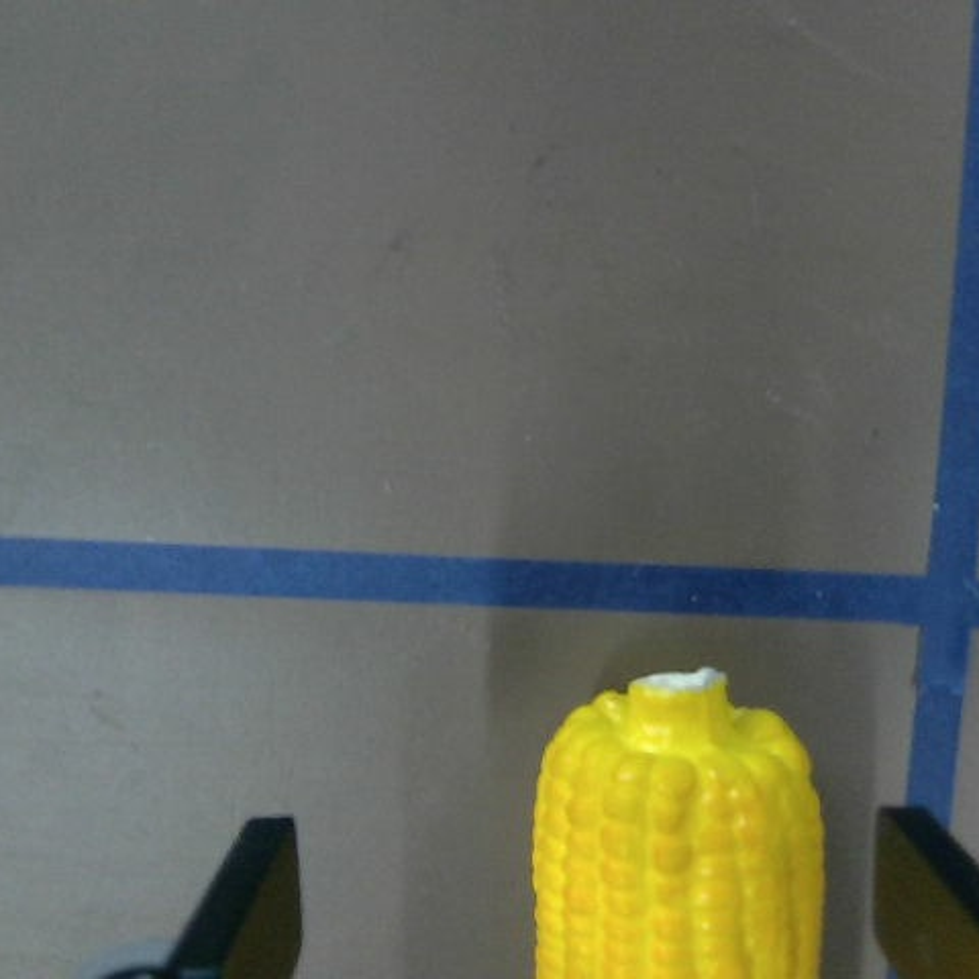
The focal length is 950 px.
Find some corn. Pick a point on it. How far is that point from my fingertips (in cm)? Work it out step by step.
Where the fingertips would meet: at (580, 833), depth ≈ 16.0 cm
Corn: at (676, 816), depth ≈ 14.9 cm
Forward = object depth − fingertip depth = 14.9 − 16.0 = -1.1 cm
Right of the fingertips ≈ 1.4 cm
Down from the fingertips ≈ -0.7 cm
Distance = √(forward² + right² + down²) = √((-1.1)² + 1.4² + (-0.7)²) = 1.9 cm
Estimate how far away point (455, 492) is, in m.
0.19
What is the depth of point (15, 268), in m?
0.18
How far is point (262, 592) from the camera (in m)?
0.19
